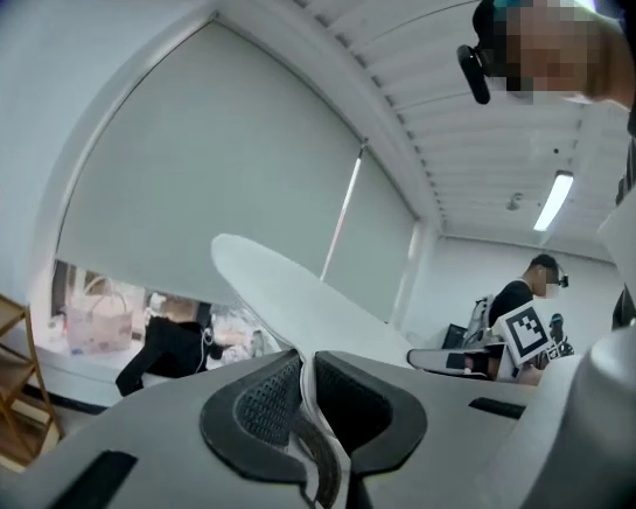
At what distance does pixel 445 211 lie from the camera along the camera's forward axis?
271.5cm

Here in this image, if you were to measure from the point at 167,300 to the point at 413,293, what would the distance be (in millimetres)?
2980

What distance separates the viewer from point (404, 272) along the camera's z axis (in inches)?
102.52

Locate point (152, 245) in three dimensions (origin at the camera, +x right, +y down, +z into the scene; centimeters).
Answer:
(-81.1, -5.6, 66.0)

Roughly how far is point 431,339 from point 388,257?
1863 millimetres

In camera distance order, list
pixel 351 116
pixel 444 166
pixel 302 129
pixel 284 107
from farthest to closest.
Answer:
pixel 444 166 → pixel 351 116 → pixel 302 129 → pixel 284 107

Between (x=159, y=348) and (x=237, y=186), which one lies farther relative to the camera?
(x=237, y=186)

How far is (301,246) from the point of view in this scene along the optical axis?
1.29 meters

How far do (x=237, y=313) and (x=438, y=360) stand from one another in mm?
1457

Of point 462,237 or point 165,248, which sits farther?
point 462,237

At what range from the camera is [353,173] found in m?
1.59

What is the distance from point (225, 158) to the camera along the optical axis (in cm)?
85.7

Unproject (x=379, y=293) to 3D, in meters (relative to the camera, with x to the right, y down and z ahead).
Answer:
(0.787, 0.488, 2.152)

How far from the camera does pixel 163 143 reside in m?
0.62

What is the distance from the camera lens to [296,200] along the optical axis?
1.22 m

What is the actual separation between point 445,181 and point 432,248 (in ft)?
4.00

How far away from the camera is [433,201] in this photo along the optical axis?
2462 mm

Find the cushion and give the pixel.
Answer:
(313,301)
